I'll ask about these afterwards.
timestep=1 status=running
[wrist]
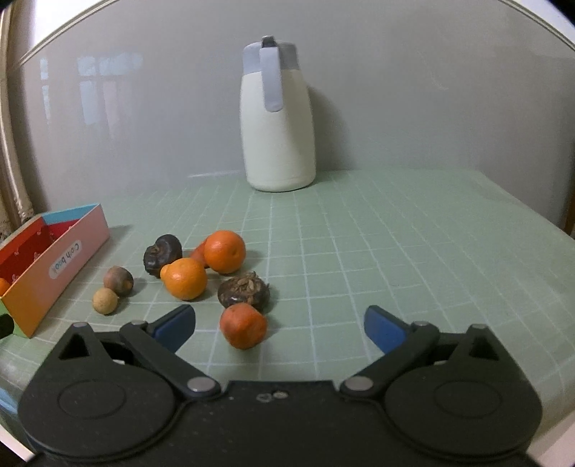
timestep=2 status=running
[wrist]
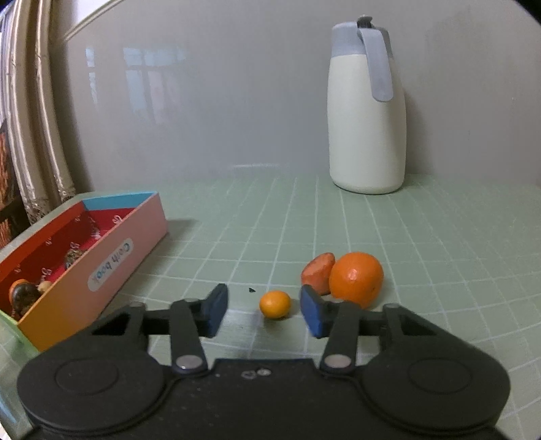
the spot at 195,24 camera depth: 38.8 cm
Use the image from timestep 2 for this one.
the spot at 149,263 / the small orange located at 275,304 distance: 16.9 cm
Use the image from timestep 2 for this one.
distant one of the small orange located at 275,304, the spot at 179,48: the spot at 179,48
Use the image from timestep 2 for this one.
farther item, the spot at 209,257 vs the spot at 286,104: the spot at 286,104
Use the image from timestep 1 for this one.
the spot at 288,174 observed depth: 44.4 cm
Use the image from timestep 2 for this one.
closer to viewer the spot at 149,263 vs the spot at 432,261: the spot at 432,261
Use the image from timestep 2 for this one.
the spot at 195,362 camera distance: 5.6 cm
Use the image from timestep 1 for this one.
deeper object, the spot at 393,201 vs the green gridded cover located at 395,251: the spot at 393,201
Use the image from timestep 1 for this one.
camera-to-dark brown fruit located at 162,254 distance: 26.8 cm
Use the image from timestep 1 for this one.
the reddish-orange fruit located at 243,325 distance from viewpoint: 17.4 cm
